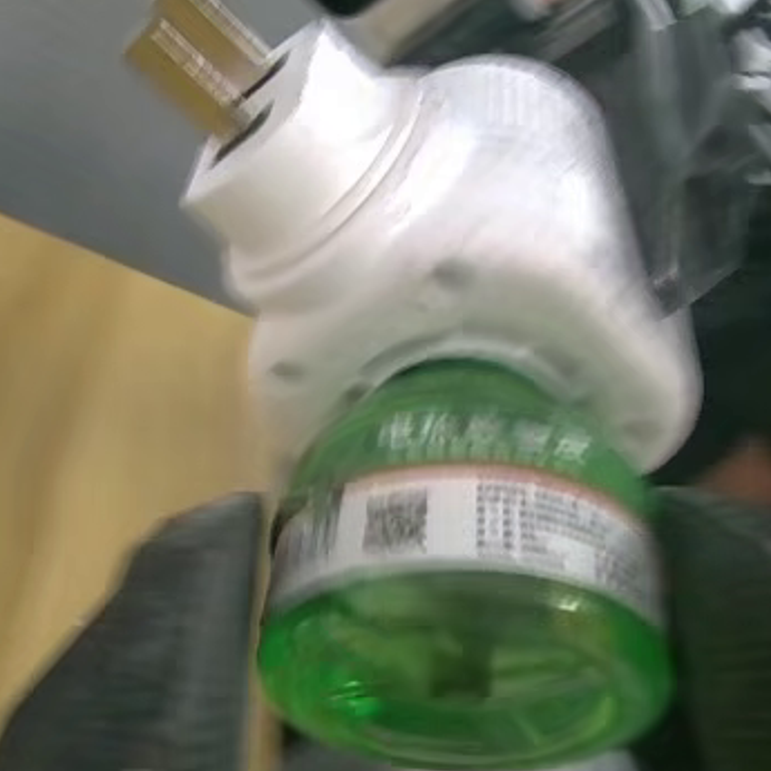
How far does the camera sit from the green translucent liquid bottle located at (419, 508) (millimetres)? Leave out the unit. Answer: 79
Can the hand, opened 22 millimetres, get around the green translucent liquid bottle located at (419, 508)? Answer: No.
